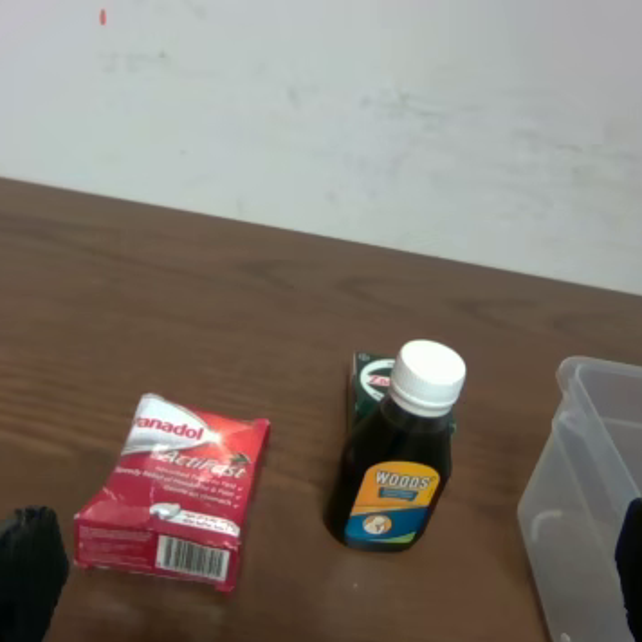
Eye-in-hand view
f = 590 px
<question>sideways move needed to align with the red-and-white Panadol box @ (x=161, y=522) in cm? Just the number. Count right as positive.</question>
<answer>-6.9</answer>
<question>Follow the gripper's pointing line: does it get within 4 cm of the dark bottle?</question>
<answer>No</answer>
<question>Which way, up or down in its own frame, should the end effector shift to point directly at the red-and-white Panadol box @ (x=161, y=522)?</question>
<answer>down</answer>
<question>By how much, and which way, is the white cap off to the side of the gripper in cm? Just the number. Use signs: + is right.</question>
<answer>4.3</answer>
